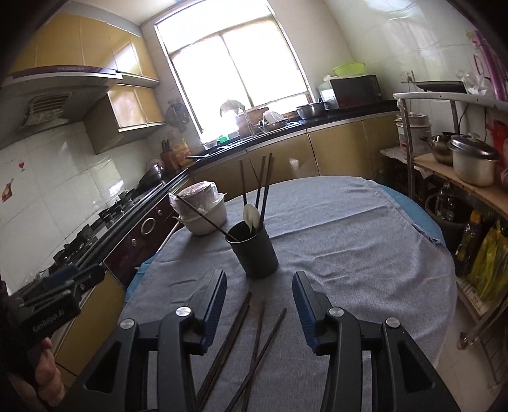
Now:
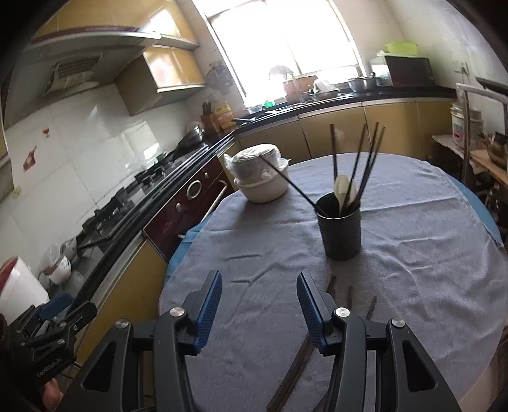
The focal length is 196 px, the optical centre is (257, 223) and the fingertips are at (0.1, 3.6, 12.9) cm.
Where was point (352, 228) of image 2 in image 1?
[259, 249]
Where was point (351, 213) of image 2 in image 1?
[253, 236]
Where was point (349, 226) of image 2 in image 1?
[254, 248]
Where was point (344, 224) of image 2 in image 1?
[252, 247]
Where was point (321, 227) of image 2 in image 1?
[233, 251]
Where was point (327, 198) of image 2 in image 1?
[239, 226]
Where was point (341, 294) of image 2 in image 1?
[254, 308]
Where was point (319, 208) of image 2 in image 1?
[230, 235]
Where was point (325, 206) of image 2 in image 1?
[237, 233]
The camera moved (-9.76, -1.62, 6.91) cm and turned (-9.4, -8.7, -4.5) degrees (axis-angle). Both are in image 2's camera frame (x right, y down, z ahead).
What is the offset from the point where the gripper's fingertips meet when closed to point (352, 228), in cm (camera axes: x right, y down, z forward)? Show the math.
Match in image 1: (259, 249)
Lens distortion: too large to triangulate
Estimated depth ≈ 29.0 cm
Right of the camera ≈ 15.5 cm
Down from the camera ≈ 0.8 cm
From the fingertips = (right, down, depth) - fingertips = (15.5, 0.8, 29.0) - (0.1, 3.6, 12.9) = (15.4, -2.8, 16.1) cm
Is that point where the fingertips would close? no
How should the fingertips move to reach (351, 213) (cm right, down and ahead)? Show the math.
Match in image 1: (253, 236)
Lens distortion: too large to triangulate
Estimated depth ≈ 29.5 cm
Right of the camera ≈ 15.6 cm
Down from the camera ≈ -1.7 cm
From the fingertips = (right, down, depth) - fingertips = (15.6, -1.7, 29.5) - (0.1, 3.6, 12.9) = (15.5, -5.3, 16.6) cm
Is that point where the fingertips would close? no
